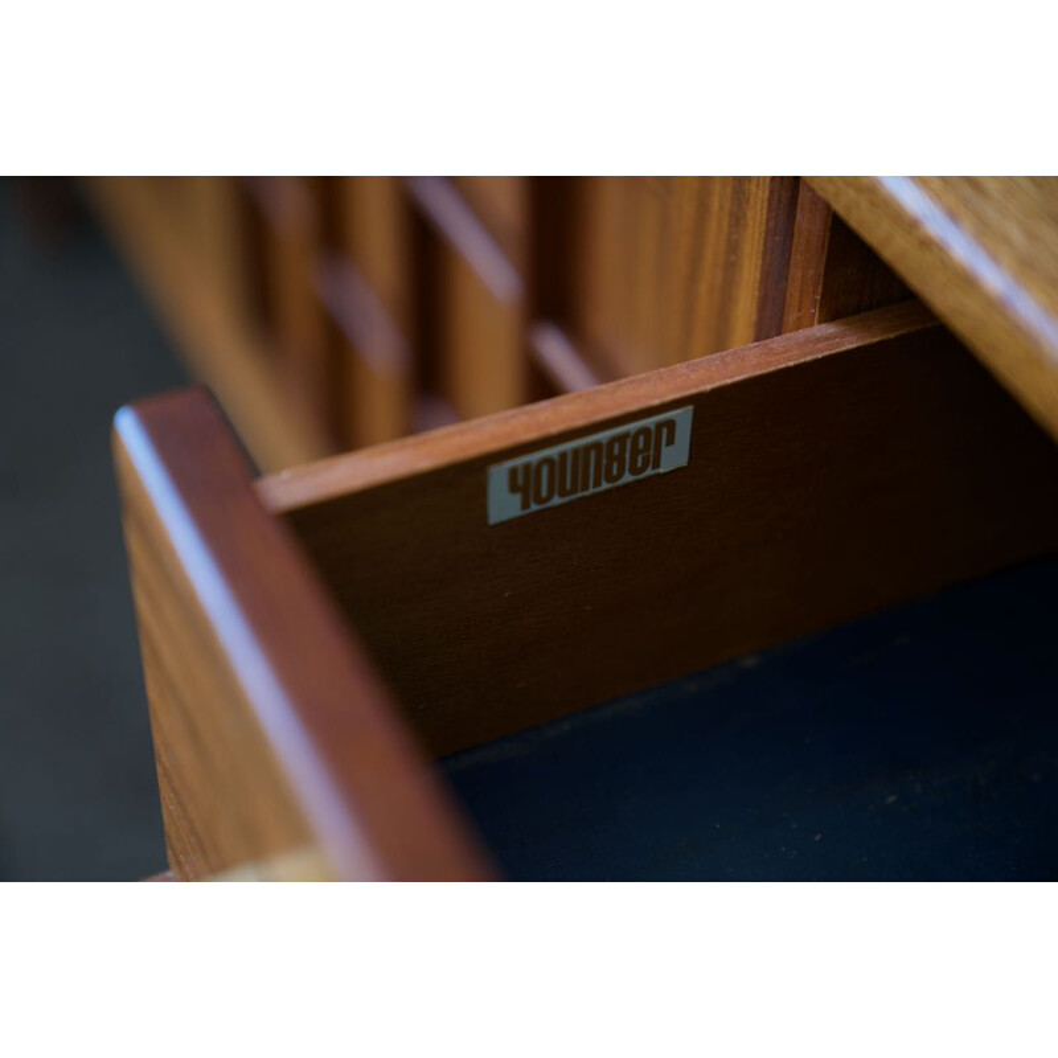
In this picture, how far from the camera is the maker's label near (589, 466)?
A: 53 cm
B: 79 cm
A
